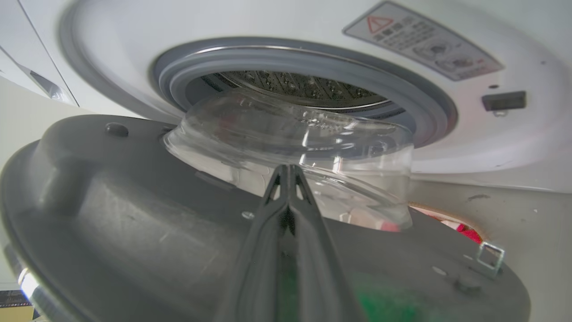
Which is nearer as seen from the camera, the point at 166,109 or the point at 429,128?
the point at 429,128

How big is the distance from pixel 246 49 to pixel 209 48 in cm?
2.6

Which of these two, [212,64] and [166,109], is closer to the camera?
[212,64]

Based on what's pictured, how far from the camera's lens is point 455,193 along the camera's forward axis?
0.53m

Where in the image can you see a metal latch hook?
(489,257)

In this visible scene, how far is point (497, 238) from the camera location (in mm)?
471

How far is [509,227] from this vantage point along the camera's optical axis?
459mm

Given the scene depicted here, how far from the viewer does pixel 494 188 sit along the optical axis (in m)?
0.49

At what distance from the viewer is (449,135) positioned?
0.753 feet

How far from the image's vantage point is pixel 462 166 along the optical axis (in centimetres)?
30.1

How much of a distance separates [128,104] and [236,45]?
0.788 feet

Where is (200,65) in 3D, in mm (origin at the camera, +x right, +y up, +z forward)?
(-65, 73, 171)

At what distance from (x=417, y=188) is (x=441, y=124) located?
0.38 m

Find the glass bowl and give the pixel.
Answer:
(290, 130)

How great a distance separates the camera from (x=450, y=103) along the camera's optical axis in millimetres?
168

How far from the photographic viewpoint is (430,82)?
148 mm

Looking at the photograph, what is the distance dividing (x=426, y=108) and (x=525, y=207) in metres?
0.50

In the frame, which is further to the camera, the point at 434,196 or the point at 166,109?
the point at 434,196

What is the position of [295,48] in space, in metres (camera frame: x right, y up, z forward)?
(0.007, 0.069, 0.137)
